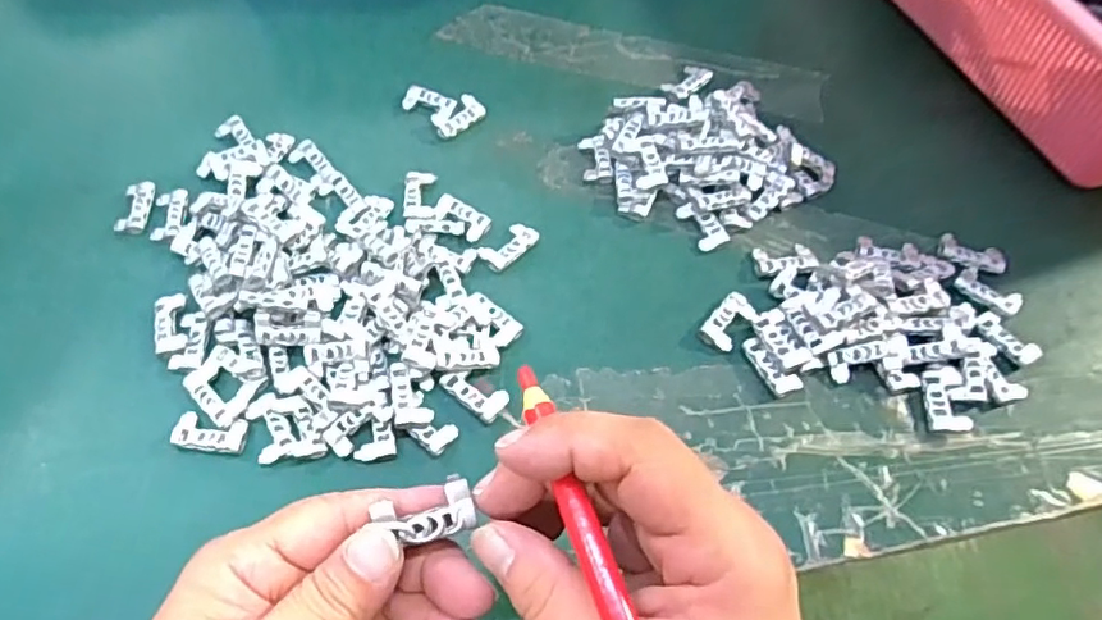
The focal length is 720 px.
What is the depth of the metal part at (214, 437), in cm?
31.3
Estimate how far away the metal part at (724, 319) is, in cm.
34.5
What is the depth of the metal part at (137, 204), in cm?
37.4
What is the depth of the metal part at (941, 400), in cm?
32.7
